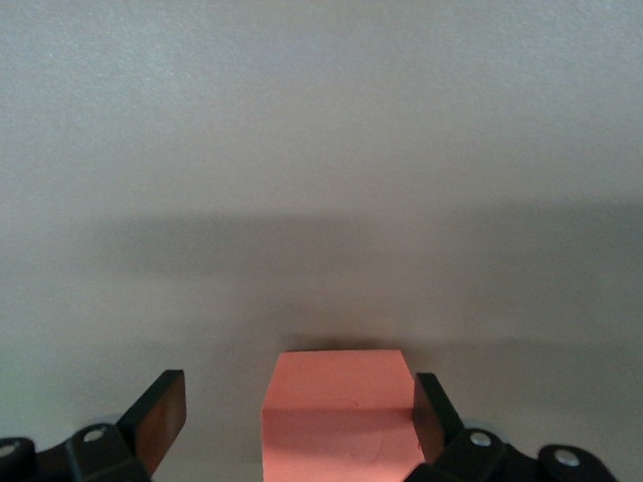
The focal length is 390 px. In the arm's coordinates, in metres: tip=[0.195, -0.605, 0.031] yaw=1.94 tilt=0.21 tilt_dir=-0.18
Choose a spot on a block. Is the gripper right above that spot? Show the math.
Block: pixel (338, 407)
Where the gripper would land: (300, 392)
Gap right in the image ≈ 0.017 m
Gap up in the image ≈ 0.006 m, ignoring height (the point only appears below the landing spot because of the viewpoint)
Image right, in the arm's axes = (cos(yaw), sin(yaw)) = (cos(1.94), sin(1.94)) = (-0.361, 0.933)
Image up, in the arm's axes = (-sin(yaw), cos(yaw)) = (-0.933, -0.361)
Move = gap right * image right + gap up * image up = 0.017 * (-0.361, 0.933) + 0.006 * (-0.933, -0.361) = (-0.012, 0.014) m
New position = tip + move = (0.195, -0.605) + (-0.012, 0.014) = (0.183, -0.591) m
Distance to move = sqrt((-0.012)^2 + 0.014^2) = 0.018 m
Lined up (within 0.02 m)? 0.018 < 0.02, so yes
